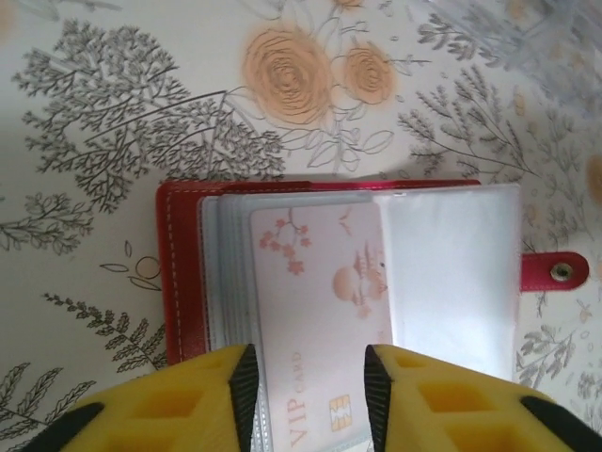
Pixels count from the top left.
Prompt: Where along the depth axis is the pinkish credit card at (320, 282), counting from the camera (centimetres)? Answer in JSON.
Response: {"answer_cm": 12.6}

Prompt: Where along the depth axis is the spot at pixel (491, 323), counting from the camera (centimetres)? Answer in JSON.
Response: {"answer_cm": 15.8}

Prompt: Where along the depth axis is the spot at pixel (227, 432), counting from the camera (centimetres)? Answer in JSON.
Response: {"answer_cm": 7.4}

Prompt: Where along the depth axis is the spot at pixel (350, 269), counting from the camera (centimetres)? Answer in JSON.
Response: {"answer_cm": 13.4}

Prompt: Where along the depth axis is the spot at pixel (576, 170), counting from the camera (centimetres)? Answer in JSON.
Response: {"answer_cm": 25.6}

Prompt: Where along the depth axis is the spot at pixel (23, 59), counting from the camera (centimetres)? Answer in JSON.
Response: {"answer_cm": 10.4}

